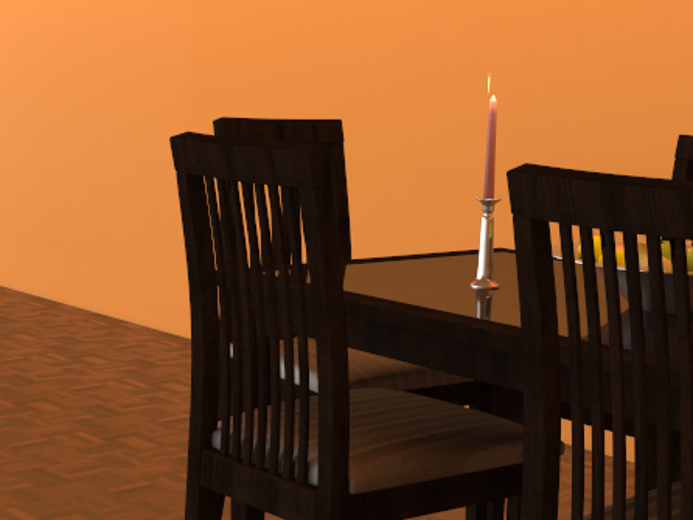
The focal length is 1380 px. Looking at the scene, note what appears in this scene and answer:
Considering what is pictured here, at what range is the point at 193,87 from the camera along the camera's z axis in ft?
14.8

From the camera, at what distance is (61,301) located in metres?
5.17

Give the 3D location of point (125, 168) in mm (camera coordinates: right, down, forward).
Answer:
(-778, -323, 4825)

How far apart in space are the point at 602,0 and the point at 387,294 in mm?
1590

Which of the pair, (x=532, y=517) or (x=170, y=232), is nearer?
(x=532, y=517)

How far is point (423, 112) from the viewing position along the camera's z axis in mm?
3757

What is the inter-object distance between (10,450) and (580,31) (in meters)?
1.68

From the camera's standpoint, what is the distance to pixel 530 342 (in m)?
1.42

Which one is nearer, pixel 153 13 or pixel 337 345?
pixel 337 345

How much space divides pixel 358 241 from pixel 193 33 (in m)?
1.02

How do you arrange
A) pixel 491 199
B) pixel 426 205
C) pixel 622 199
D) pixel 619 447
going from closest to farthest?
pixel 622 199 < pixel 619 447 < pixel 491 199 < pixel 426 205

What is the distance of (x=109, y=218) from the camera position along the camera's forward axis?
4.91 m

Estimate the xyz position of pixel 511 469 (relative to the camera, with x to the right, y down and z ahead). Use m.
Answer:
(0.22, 0.28, 1.89)

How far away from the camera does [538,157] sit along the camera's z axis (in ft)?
11.4

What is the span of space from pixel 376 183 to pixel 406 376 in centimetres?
167

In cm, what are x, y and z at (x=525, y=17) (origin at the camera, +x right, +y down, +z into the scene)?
(46, -62, 348)

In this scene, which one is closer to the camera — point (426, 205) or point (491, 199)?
point (491, 199)

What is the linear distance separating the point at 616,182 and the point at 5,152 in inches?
176

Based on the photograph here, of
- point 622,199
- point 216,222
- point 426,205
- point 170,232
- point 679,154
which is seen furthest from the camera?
point 170,232

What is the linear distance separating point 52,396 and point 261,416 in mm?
2054

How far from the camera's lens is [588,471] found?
10.6ft

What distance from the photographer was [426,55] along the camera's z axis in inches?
147

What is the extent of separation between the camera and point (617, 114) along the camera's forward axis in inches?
130
